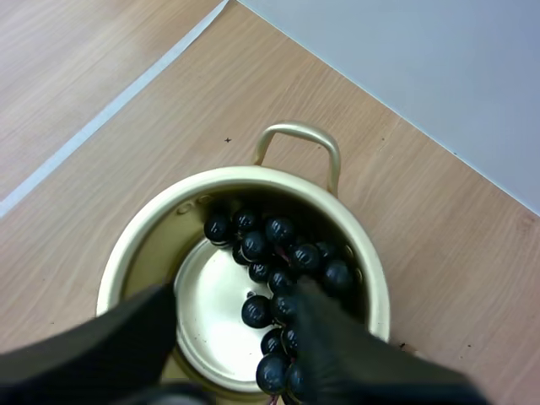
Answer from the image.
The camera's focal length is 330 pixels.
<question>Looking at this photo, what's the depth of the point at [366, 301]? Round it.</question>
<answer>18 cm</answer>
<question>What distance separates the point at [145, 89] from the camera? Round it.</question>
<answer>31 cm</answer>
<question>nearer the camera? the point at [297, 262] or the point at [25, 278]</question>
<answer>The point at [297, 262]</answer>
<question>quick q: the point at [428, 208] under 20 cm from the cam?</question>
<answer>No</answer>
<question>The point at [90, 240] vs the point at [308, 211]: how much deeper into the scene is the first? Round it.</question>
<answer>7 cm</answer>
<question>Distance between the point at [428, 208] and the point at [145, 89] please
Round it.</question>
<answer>27 cm</answer>
